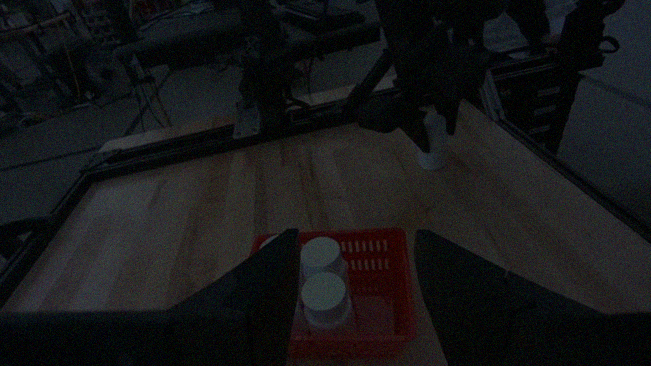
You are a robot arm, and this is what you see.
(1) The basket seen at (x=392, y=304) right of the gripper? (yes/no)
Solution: Yes
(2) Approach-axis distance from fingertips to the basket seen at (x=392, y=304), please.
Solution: Roughly 19.5 cm ahead of the tips.
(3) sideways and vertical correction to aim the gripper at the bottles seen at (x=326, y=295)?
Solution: 1.3 cm to the left and 12.4 cm down to line up with the bottles seen at (x=326, y=295).
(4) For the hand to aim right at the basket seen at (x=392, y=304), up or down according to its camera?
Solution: In the picture, down.
